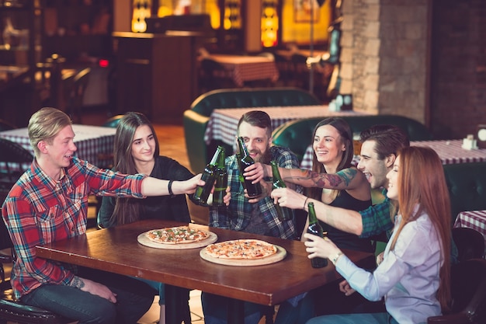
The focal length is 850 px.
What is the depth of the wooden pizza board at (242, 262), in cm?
310.2
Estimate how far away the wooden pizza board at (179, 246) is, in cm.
336.0
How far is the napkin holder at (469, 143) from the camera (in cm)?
575.0
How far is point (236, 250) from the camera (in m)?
3.225
